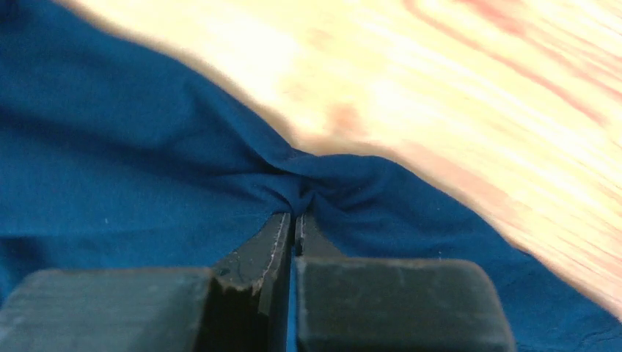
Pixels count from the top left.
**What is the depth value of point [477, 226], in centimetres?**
14.5 cm, roughly.

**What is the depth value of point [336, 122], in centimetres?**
13.7 cm, roughly.

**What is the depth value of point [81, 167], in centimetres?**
13.8 cm, roughly.

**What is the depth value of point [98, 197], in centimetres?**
14.1 cm, roughly.

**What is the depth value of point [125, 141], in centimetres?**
13.7 cm, roughly.

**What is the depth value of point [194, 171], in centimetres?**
14.2 cm, roughly.

